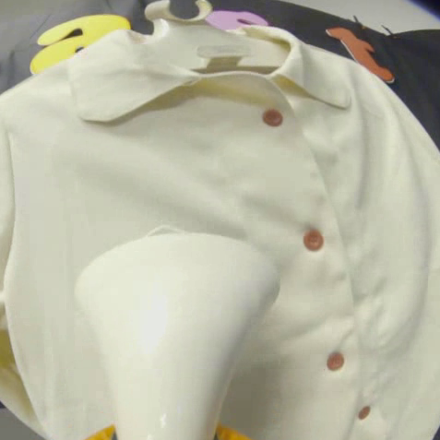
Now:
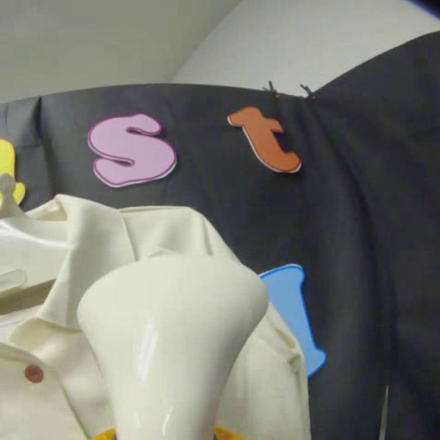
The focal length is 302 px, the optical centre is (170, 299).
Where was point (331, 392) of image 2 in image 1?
hidden
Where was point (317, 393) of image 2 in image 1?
hidden
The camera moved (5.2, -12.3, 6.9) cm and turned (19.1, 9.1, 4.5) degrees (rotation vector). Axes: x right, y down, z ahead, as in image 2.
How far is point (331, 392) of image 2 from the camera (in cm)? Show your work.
In image 1: hidden, so can't triangulate
Depth by eye ≈ 53.1 cm
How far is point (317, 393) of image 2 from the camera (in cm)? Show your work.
In image 1: hidden, so can't triangulate
Depth by eye ≈ 53.4 cm
